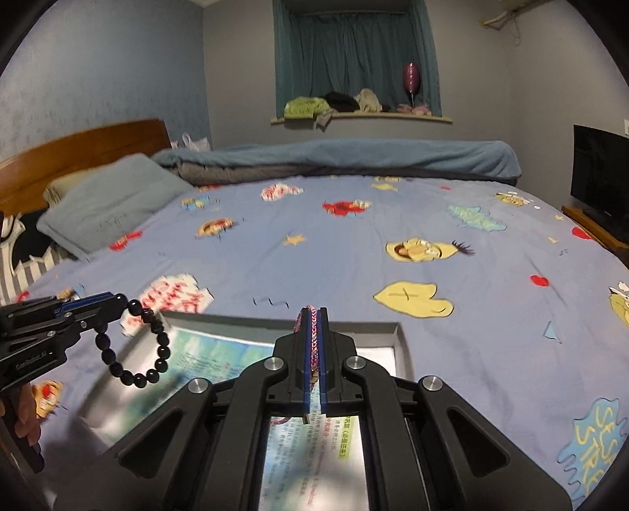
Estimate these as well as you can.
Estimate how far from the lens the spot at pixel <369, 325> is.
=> Close to 21.2 centimeters.
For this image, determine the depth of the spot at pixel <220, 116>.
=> I'd estimate 195.3 centimeters.
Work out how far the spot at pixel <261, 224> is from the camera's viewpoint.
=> About 57.2 centimeters from the camera.
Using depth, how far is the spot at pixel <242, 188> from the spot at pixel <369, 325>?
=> Close to 83.5 centimeters.
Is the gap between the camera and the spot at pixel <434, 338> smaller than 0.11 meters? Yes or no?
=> no
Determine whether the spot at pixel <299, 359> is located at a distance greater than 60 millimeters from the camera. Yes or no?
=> yes
